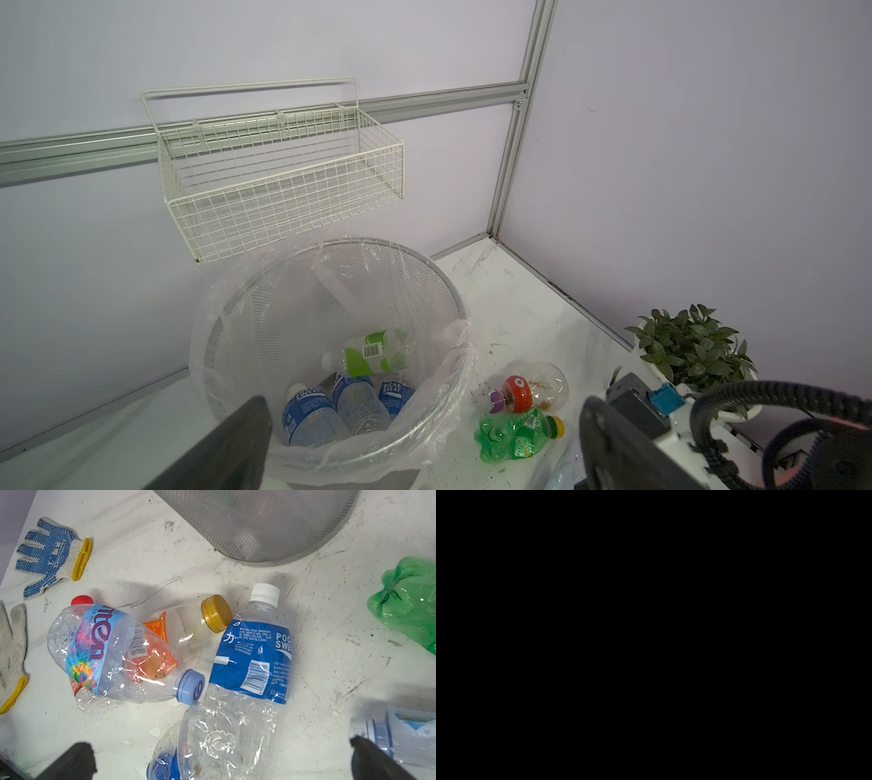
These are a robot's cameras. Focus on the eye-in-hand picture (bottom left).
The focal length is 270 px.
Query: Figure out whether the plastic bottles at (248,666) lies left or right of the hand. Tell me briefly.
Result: For alignment with the plastic bottles at (248,666), the direction of travel is right.
